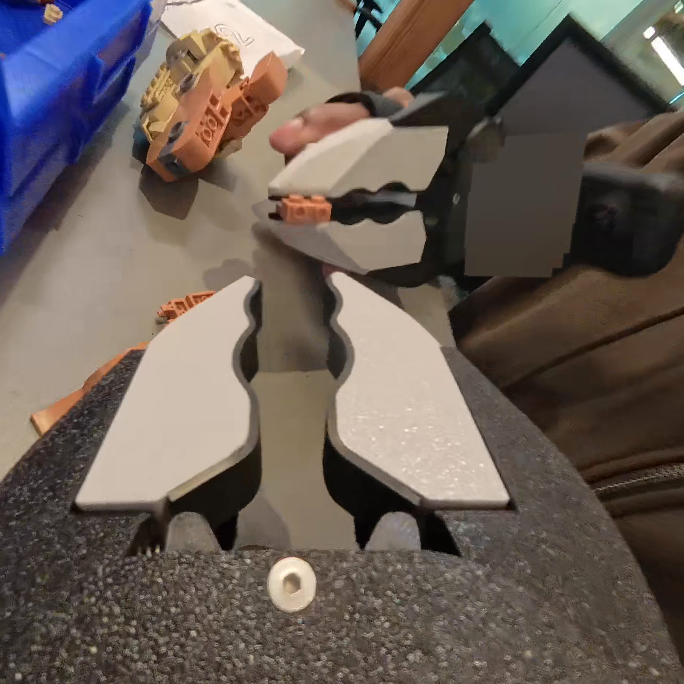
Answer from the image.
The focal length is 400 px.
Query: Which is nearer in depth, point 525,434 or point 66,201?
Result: Point 525,434.
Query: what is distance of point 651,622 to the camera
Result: ~0.058 meters.
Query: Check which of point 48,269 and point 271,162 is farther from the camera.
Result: Point 271,162.
